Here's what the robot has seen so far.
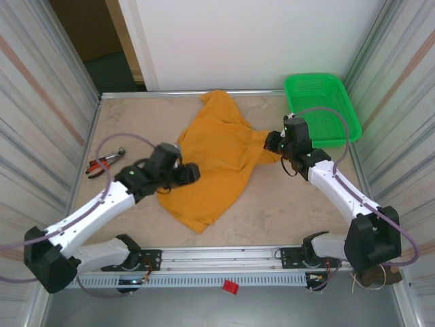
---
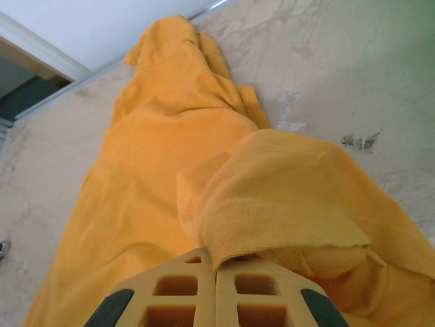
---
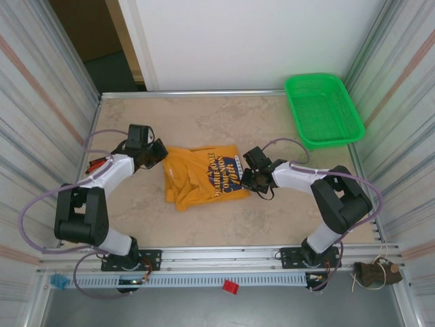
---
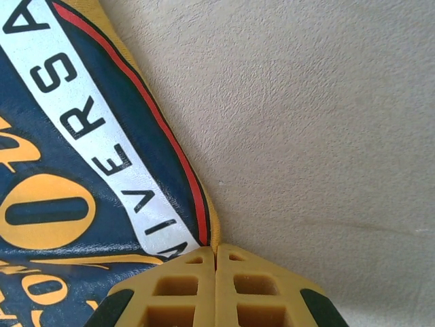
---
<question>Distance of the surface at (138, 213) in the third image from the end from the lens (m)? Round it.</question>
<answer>about 0.35 m</answer>
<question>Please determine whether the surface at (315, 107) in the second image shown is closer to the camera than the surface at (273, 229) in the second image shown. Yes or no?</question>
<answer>no</answer>
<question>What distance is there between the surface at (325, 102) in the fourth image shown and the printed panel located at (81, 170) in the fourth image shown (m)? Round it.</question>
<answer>about 0.08 m</answer>
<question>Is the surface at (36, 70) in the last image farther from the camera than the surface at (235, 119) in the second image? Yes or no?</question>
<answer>no</answer>
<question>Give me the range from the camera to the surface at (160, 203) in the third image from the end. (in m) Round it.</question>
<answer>about 0.34 m</answer>
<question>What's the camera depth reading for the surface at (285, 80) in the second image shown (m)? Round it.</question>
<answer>about 0.32 m</answer>
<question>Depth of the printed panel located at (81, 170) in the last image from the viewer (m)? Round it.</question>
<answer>about 0.10 m</answer>
